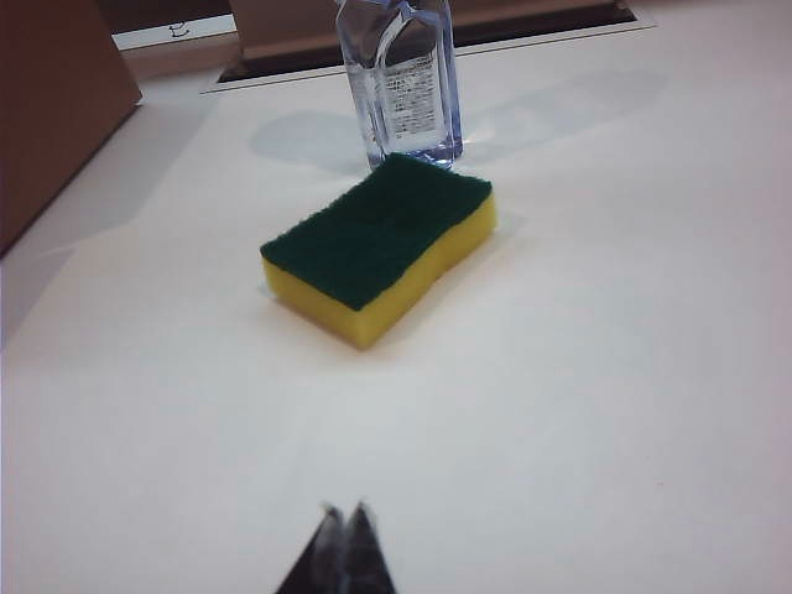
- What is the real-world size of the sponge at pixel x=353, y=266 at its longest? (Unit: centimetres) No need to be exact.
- 11 cm.
